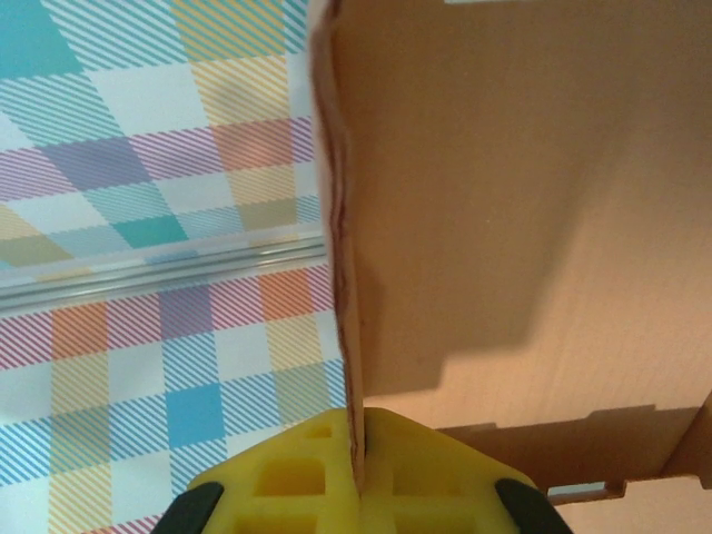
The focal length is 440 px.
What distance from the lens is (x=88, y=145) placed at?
0.46m

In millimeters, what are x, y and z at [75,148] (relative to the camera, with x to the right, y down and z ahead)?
(-293, -128, 461)

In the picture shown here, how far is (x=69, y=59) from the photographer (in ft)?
1.19

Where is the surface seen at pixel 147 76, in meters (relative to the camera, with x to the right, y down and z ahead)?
(-0.185, -0.175, 0.395)

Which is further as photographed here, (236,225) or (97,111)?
(236,225)

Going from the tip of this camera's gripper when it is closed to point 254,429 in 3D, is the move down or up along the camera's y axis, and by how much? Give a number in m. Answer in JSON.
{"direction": "down", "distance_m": 0.224}

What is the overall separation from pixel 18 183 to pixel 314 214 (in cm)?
38.5

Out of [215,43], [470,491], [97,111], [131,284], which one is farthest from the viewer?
[131,284]

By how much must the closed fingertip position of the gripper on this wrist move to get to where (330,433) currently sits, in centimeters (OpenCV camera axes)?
(-0.5, -0.5, -1.2)

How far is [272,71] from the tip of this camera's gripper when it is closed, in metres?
0.40

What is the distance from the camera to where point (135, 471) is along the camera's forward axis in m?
0.66

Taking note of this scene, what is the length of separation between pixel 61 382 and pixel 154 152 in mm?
446

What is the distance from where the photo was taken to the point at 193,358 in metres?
0.73

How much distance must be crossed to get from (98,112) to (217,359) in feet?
1.43

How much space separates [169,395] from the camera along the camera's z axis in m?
0.71

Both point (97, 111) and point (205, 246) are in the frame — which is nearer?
point (97, 111)

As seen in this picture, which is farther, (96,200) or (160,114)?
(96,200)

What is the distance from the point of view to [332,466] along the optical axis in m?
0.07

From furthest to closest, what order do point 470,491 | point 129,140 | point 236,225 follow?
1. point 236,225
2. point 129,140
3. point 470,491

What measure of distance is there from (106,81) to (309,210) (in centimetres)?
34.8

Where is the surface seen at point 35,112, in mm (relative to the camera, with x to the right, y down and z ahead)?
(-298, -147, 408)

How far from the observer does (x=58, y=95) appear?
0.40 meters

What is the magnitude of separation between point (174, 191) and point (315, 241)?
284mm

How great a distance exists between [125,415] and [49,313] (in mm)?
224

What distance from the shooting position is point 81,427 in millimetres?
677

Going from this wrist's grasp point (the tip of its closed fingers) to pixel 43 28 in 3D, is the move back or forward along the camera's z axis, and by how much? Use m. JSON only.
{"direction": "forward", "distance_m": 0.243}

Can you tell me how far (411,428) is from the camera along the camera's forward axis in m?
0.08
